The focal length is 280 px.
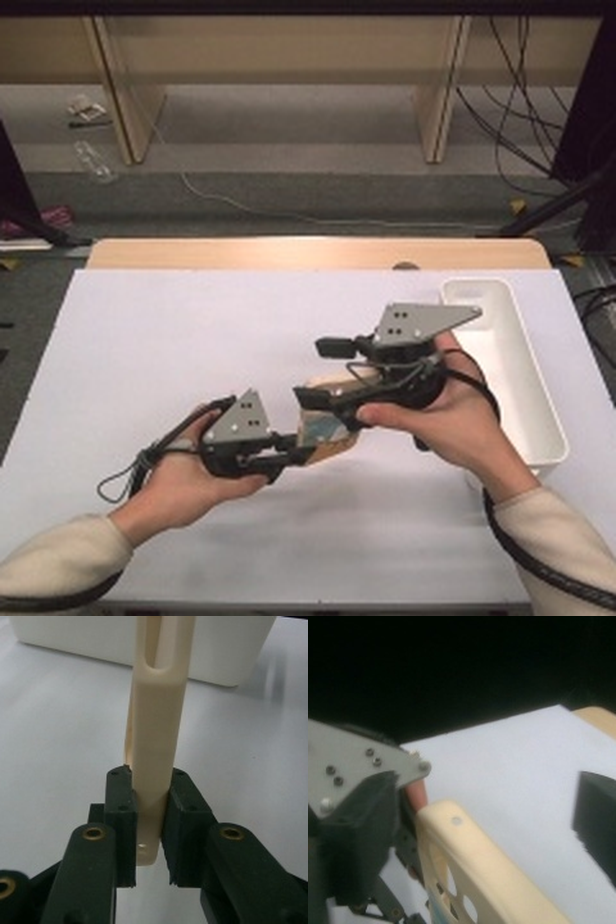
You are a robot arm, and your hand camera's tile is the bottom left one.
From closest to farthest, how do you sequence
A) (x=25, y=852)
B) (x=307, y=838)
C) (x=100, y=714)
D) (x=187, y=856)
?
1. (x=187, y=856)
2. (x=25, y=852)
3. (x=307, y=838)
4. (x=100, y=714)

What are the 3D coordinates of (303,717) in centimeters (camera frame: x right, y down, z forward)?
(13.4, -4.7, 26.8)

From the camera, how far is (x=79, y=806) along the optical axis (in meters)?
0.181

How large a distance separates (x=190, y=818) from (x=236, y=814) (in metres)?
0.122

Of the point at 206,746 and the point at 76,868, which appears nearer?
the point at 76,868

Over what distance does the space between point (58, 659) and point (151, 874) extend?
25.7cm

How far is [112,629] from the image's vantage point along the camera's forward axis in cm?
26.6

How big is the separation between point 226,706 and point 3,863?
224 millimetres

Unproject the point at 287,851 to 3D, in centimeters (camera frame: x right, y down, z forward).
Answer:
(7.9, 4.9, 17.7)

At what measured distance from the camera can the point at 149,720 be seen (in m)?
0.074

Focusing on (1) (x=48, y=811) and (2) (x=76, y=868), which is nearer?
(2) (x=76, y=868)

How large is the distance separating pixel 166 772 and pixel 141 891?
3.66 inches

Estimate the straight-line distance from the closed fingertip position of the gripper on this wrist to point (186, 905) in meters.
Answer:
0.076

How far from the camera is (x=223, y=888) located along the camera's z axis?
69 millimetres

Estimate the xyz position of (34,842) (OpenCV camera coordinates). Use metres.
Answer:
(-0.072, 0.044, 0.161)

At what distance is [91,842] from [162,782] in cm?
3.0

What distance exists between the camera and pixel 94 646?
285mm

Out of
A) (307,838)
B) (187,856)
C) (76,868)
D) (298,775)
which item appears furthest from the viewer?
(298,775)

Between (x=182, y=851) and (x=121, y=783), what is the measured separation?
30 mm

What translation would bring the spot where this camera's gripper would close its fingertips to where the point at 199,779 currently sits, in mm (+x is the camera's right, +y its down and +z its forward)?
(36, -1, 93)

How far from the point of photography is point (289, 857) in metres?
0.174

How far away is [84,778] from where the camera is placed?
0.197 m

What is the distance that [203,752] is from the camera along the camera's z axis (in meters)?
0.226

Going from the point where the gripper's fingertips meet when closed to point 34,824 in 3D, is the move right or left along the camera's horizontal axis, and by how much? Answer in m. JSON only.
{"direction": "left", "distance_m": 0.072}

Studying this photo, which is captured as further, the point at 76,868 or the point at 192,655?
the point at 192,655

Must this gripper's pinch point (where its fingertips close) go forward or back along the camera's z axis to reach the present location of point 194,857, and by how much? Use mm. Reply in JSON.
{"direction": "back", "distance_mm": 33}

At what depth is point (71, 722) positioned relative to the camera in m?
0.235
